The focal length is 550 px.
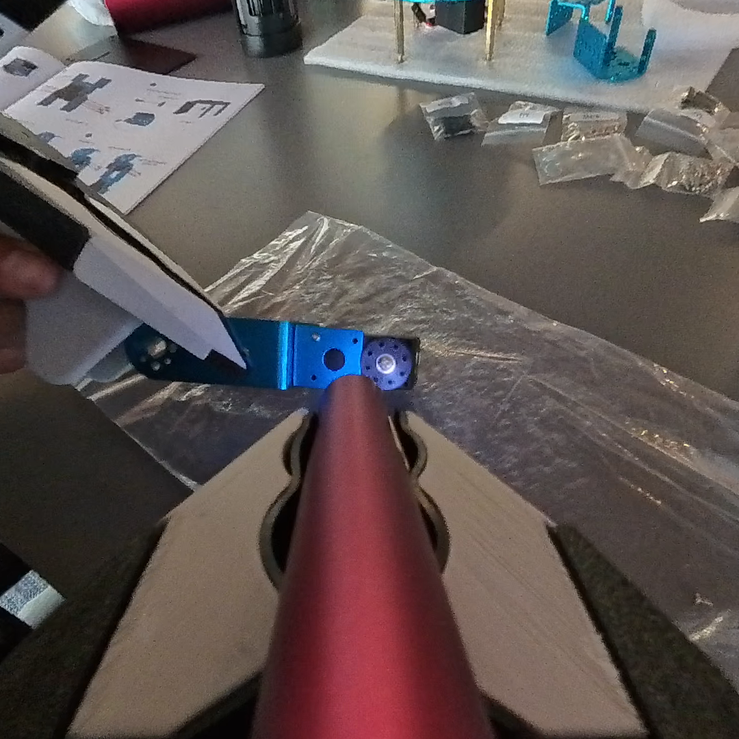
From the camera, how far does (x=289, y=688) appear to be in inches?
1.87

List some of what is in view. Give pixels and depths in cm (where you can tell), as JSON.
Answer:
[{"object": "loose blue bracket", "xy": [598, 30]}, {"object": "grey table", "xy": [594, 215], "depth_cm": 33.6}, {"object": "red electric screwdriver", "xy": [367, 705], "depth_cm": 4.4}, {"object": "round servo horn", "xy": [386, 364], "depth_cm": 22.0}, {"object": "open instruction booklet", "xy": [132, 115], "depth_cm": 49.2}]

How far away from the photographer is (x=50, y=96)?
1.695 feet

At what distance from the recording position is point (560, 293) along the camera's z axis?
0.955 feet

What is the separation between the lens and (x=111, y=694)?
0.060 meters

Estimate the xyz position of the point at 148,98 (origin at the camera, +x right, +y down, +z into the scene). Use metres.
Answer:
(-0.185, -0.215, 0.511)

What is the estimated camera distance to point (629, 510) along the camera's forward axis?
0.200 metres

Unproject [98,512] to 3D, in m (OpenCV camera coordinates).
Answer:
(-0.113, 0.062, 0.221)

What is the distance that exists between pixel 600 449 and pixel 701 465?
0.037 m

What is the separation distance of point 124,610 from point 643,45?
540mm

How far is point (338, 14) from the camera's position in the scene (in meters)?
0.612

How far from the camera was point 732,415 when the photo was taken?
22.7 cm

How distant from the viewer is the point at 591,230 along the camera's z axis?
1.069ft

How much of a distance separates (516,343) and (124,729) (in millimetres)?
239
